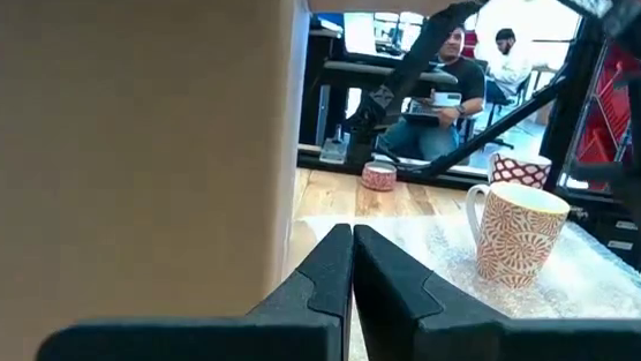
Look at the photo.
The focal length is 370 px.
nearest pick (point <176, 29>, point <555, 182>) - Point <176, 29>.
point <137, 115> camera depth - 156 millimetres.
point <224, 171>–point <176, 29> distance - 60 millimetres.
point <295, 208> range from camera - 566 millimetres.
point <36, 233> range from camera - 172 millimetres.
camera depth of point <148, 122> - 156 millimetres.
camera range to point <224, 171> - 164 millimetres.
